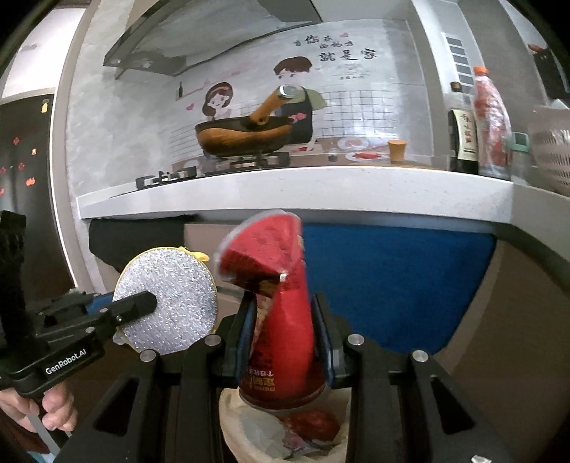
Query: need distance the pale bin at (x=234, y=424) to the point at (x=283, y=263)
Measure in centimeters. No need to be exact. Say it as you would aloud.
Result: twenty-nine centimetres
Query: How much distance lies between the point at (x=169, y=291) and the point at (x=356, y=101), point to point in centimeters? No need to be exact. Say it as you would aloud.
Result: eighty-four centimetres
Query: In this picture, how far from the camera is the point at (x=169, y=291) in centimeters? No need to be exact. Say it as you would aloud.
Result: sixteen centimetres
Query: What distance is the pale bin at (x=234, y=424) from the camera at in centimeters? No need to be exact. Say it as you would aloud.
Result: twenty-three centimetres
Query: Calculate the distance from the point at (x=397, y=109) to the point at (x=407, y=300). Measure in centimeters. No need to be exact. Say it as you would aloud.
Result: seventy centimetres
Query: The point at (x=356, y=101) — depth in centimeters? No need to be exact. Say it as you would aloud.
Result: sixty-six centimetres
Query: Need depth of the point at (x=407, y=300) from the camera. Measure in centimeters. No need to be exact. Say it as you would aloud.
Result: twenty-seven centimetres
